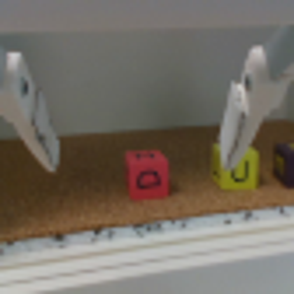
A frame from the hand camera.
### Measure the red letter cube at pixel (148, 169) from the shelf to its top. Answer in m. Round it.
0.04

